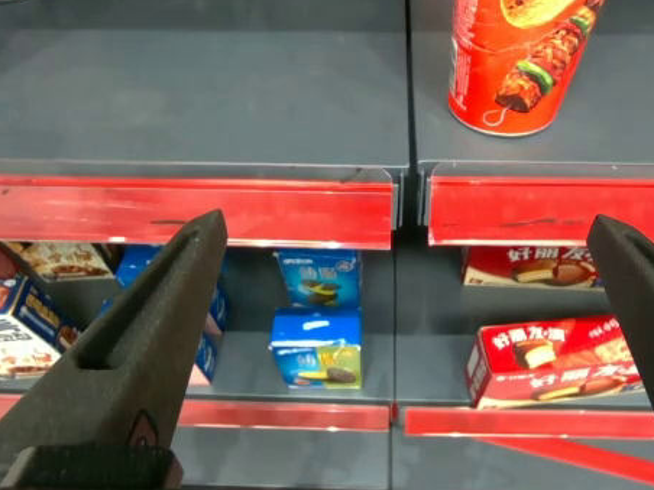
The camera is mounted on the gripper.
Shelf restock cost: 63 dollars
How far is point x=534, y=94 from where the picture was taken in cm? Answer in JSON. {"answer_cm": 23.2}
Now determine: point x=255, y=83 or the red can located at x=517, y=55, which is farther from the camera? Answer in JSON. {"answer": "point x=255, y=83"}
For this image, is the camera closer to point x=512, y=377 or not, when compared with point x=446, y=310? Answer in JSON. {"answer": true}
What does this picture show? It shows a gripper's dark jaws in front of grey store-style shelves holding packaged snacks.
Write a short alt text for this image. Dark gripper fingers facing grey shelves with red edge strips and snack packages.
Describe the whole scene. Grey shelves with shiny red strips along their front edges hold a few packaged snacks, including blue boxes and red boxes with pictures of round treats. A red cylindrical container with a picture of skewered food stands on the upper shelf at the right. Two dark gripper fingers reach in from the left and right sides of the view.
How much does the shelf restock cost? 63 dollars
